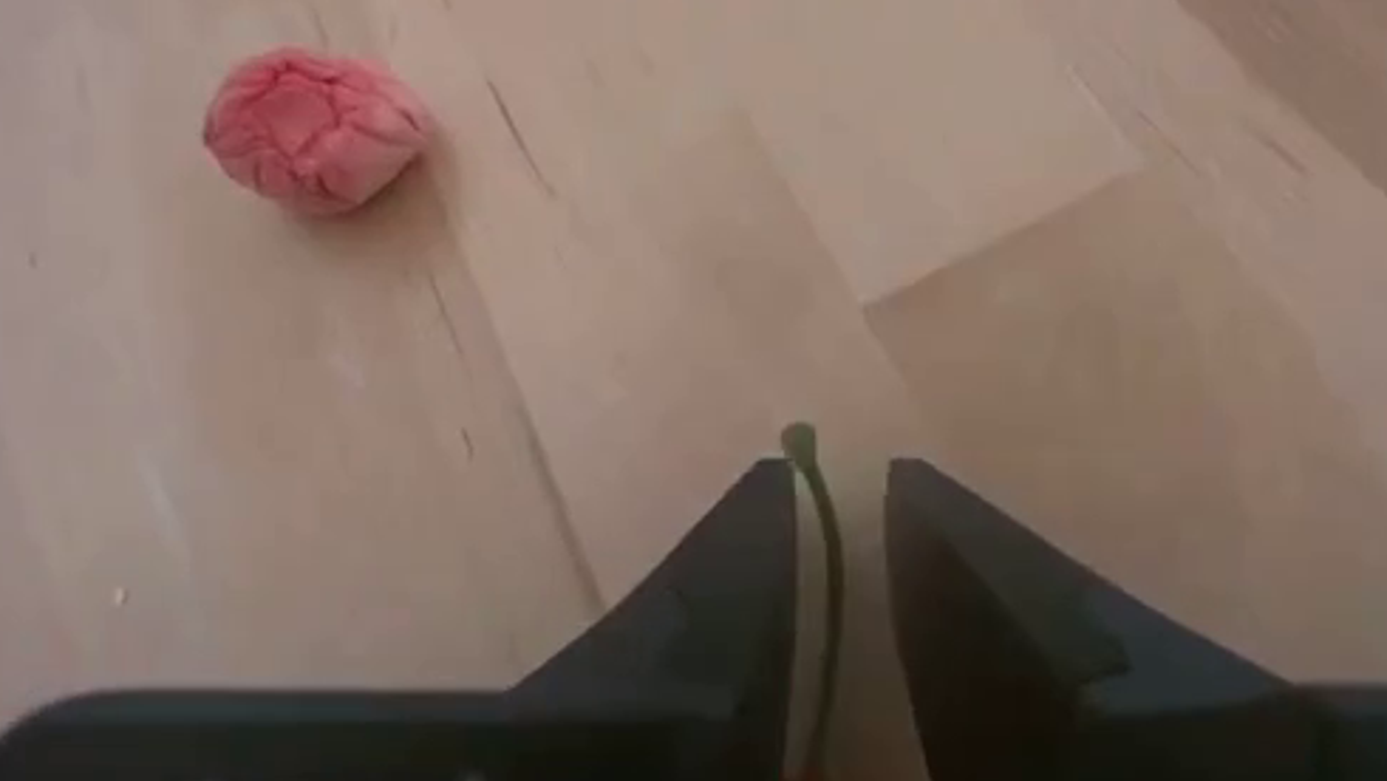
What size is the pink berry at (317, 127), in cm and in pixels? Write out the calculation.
True size ≈ 2.3 cm
Endpoints: (279, 205), (351, 61)
Size in the image = √((351 - 279)² + (205 - 61)²) = 161 px
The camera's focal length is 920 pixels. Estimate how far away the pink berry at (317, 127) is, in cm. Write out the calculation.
Distance from the camera = focal length × true size / size in the image = 920 × 2.3 / 161 = 13.1 cm
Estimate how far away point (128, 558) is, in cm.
12.3
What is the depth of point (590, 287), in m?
0.131
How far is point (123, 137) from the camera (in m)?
0.153
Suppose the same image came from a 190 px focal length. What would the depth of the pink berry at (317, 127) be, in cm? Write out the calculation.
Distance from the camera = focal length × true size / size in the image = 190 × 2.3 / 161 = 2.7 cm
